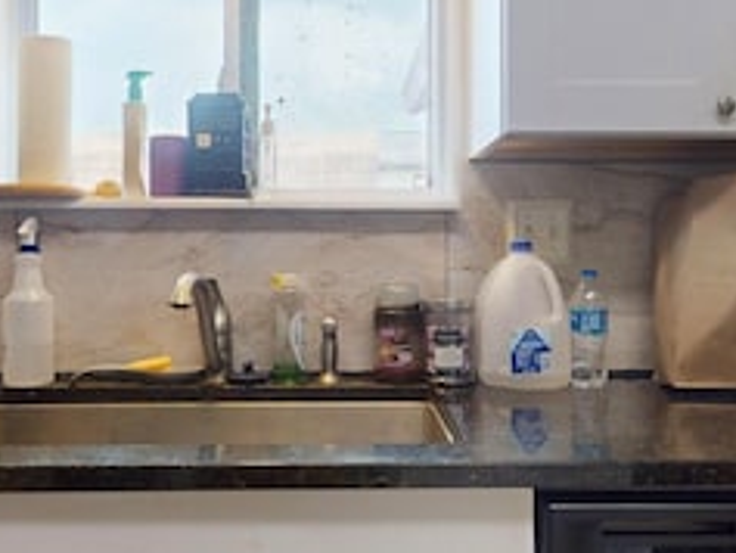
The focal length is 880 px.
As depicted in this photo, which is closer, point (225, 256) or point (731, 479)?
point (731, 479)

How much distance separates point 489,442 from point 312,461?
0.81ft

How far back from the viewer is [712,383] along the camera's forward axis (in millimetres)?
1524

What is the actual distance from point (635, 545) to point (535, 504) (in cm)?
12

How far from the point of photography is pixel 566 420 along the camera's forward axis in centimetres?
128

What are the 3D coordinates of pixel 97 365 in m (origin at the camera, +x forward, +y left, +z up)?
(1.71, 0.52, -0.17)

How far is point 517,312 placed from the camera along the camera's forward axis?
1550 millimetres

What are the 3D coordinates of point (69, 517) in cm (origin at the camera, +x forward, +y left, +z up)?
(103, 34, -28)

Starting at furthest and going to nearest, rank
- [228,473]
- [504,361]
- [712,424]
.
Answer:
[504,361] > [712,424] > [228,473]

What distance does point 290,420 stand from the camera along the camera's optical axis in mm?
1584

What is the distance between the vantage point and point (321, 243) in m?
1.72

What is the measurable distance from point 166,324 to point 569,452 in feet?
2.98

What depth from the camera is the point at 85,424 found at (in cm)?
157

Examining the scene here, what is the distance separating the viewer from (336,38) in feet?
5.96

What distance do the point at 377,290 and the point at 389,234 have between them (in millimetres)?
113

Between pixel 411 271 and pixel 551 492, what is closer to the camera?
pixel 551 492

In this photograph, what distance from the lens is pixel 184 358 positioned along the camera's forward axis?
172cm

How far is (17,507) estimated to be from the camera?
3.37 ft

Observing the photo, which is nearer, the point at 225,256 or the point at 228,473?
the point at 228,473

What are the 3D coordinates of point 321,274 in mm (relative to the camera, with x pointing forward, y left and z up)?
(1728, 90, 5)

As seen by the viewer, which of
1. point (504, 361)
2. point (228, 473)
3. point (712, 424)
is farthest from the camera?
point (504, 361)

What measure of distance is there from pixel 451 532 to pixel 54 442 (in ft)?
2.77

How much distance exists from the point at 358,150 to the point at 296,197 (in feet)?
0.59
